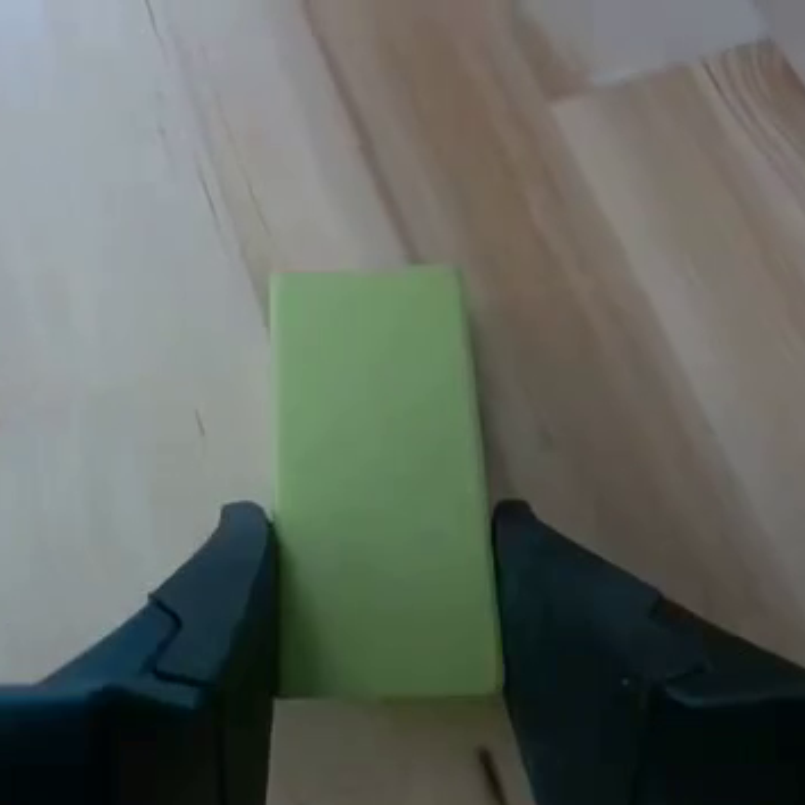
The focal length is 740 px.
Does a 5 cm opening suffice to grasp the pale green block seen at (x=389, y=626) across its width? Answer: yes
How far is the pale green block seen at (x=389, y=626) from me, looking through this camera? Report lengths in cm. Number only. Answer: 9.2
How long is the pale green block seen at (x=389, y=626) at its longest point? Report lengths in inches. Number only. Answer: 2.3
